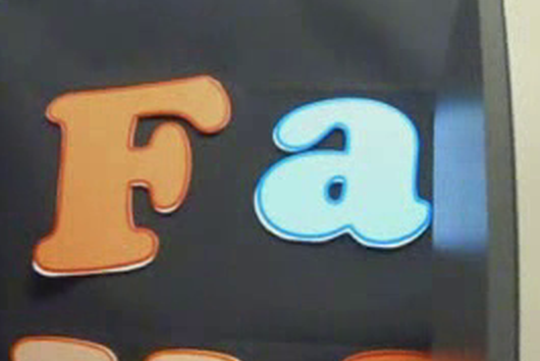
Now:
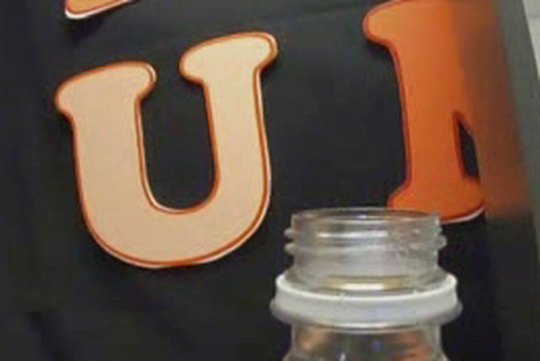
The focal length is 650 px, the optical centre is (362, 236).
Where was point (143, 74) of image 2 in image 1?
[105, 360]
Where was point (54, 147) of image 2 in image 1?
out of view
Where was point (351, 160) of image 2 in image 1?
out of view
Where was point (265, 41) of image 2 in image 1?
out of view
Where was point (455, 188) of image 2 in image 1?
out of view
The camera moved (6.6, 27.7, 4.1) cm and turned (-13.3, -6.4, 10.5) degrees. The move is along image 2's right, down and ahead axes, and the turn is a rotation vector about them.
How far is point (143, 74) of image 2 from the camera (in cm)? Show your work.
Same point in image 1: (105, 360)
Lens distortion: too large to triangulate
Depth by eye ≈ 81.1 cm
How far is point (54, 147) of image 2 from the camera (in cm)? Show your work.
Same point in image 1: out of view, so can't triangulate
Depth by eye ≈ 84.1 cm
